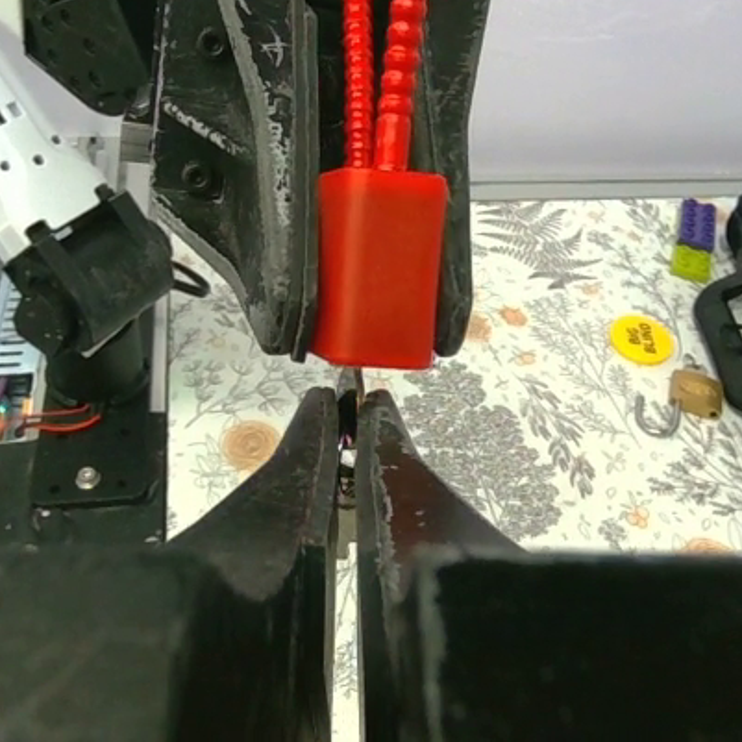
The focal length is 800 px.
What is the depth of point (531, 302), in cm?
65.8
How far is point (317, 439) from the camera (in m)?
0.11
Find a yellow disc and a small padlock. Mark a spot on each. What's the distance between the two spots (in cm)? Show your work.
Yellow disc: pixel (641, 339), depth: about 63.6 cm
Small padlock: pixel (694, 389), depth: about 59.1 cm
Gap across the image: about 4.3 cm
Depth gap = 63.6 - 59.1 = 4.5 cm
Straight-line distance = sqrt(gap across the image^2 + depth gap^2) = sqrt(4.3^2 + 4.5^2) = 6.2 cm
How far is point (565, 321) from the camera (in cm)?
64.7
